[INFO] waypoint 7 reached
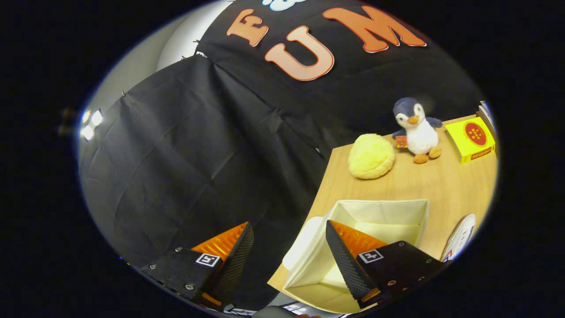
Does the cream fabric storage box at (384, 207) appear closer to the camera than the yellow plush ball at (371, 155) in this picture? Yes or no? Yes
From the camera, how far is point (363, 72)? 43.4 centimeters
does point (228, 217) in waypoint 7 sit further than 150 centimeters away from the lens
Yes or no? No
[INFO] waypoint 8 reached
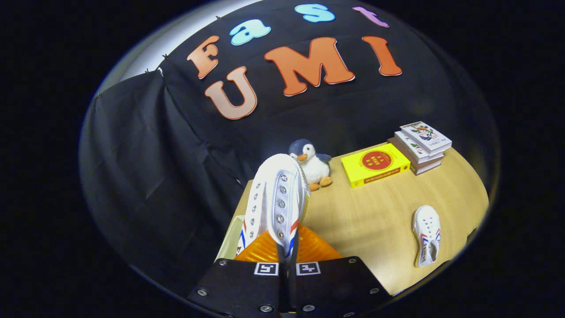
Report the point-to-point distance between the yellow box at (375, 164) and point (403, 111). 42.4 centimeters
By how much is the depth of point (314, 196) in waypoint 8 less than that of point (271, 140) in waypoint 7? 37.3 centimeters
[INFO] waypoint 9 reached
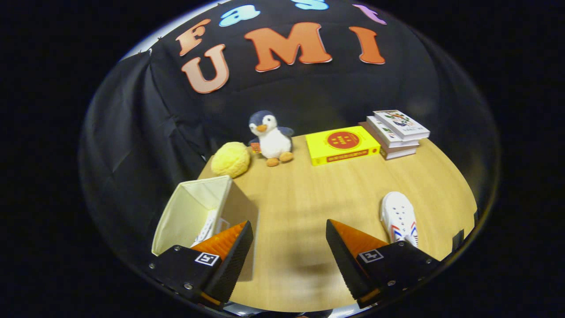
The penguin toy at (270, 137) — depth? 51.2 centimeters
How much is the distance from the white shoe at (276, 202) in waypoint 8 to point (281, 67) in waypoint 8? 70.3 centimeters
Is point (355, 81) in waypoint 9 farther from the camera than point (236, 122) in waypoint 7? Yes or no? No
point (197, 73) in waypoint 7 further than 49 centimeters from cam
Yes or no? Yes
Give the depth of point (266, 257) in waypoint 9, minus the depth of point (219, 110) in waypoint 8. -50.3 centimeters
